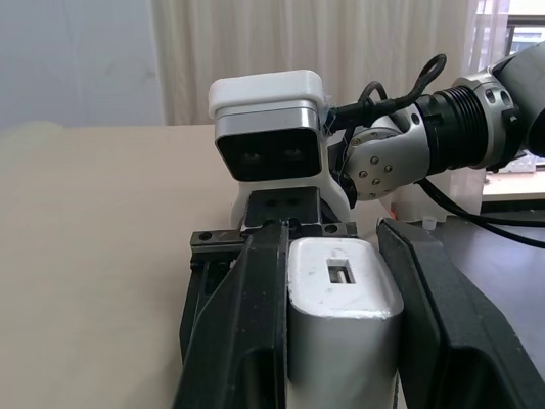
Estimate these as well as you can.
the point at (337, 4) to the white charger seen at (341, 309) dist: 133.9 cm
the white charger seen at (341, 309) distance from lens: 7.3 cm
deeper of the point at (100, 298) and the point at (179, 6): the point at (179, 6)
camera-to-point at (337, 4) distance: 123.6 cm
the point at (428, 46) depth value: 124.3 cm
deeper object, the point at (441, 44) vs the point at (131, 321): the point at (441, 44)
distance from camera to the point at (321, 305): 7.5 cm
